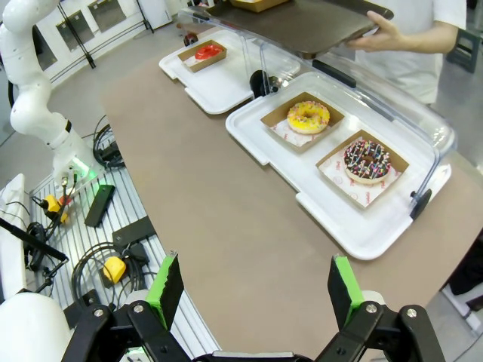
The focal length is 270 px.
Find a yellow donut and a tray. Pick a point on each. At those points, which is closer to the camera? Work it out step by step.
Yellow donut: at (307, 117), depth ≈ 58.7 cm
Tray: at (366, 231), depth ≈ 43.8 cm
Comparison: 43.8 < 58.7
Answer: tray
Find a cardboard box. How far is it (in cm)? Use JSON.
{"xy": [330, 165], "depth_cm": 51.0}
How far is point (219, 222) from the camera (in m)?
0.519
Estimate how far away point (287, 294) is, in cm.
41.7
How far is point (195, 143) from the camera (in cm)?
65.5
